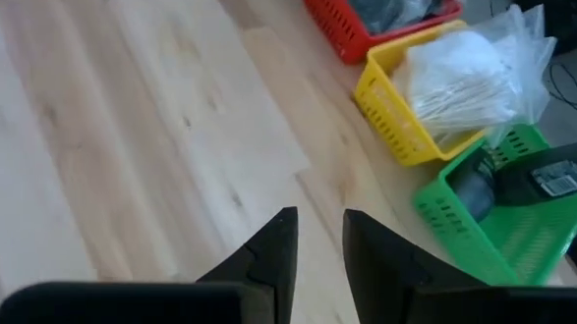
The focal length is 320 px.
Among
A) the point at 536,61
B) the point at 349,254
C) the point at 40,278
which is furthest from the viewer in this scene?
the point at 536,61

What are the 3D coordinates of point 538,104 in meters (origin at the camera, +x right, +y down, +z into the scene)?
(0.178, -0.041, 0.225)

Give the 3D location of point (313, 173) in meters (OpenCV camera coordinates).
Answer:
(0.021, 0.010, 0.278)

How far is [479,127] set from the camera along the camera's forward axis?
250 mm

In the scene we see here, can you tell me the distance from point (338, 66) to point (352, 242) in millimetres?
275

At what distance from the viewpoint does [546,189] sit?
0.28 meters

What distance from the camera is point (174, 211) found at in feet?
0.75

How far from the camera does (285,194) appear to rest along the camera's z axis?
0.26 m

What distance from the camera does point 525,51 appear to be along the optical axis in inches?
9.45

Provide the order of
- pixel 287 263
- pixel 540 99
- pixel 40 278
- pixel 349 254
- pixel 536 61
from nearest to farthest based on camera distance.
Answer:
pixel 287 263, pixel 349 254, pixel 40 278, pixel 540 99, pixel 536 61

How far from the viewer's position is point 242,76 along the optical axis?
11.44 inches

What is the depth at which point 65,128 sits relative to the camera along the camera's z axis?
22.5 centimetres

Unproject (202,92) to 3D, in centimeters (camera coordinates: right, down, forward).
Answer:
(-7.2, -5.8, 27.2)

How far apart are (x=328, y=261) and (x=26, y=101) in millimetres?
248

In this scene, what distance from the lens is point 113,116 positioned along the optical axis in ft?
0.79

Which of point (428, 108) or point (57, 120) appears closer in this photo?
point (57, 120)

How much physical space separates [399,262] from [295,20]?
12.69 inches

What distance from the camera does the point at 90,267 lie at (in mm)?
199

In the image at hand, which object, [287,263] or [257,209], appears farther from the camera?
[257,209]

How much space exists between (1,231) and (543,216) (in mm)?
443

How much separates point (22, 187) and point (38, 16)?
13.9cm

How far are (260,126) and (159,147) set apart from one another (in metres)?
0.08

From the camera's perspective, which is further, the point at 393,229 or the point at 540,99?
the point at 393,229
